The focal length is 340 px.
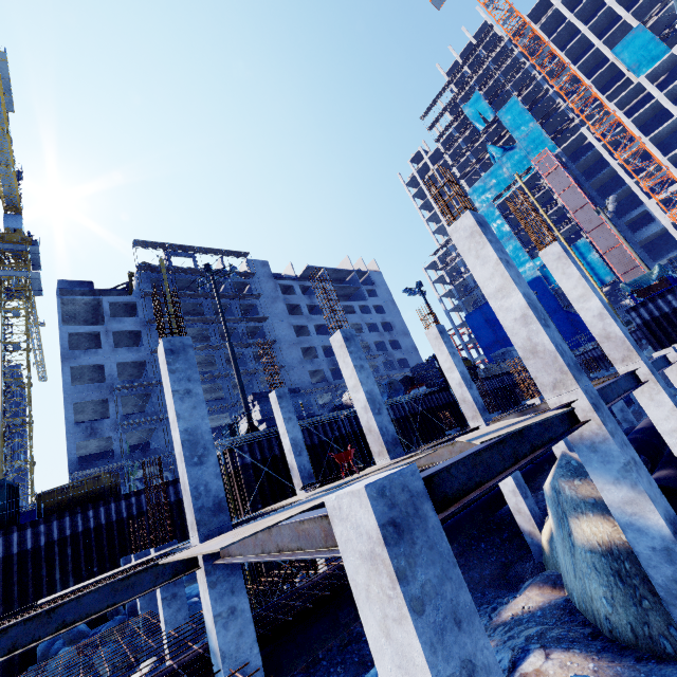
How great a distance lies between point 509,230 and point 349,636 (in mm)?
67195

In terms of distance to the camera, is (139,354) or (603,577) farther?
(139,354)

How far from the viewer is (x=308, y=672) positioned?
8.59 meters

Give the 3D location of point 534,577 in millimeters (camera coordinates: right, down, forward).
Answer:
(5738, 6975, 9898)

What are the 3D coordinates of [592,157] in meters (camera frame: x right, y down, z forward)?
(41.31, -29.46, 54.97)

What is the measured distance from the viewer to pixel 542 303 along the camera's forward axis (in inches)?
2301

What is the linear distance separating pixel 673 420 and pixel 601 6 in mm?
85097

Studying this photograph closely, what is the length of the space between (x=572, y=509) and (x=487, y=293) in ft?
16.9

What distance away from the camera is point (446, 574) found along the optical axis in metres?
2.54

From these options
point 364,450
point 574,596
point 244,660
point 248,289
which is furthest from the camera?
point 248,289

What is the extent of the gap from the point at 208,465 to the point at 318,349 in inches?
1883

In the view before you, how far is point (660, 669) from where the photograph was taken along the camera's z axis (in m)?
5.14

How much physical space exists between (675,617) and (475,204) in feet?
253

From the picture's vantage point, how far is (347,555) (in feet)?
8.93

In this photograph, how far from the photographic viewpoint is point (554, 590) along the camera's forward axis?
9094 mm

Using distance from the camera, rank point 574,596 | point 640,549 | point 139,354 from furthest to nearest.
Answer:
point 139,354
point 574,596
point 640,549

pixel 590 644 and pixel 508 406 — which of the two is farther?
pixel 508 406

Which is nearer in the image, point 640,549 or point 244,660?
point 640,549

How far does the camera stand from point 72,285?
46531mm

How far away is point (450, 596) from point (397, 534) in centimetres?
59

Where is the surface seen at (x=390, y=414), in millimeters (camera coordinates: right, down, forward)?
(3543, 5118, 22906)

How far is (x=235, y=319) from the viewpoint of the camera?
47.5m

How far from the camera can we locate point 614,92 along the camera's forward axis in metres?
54.9
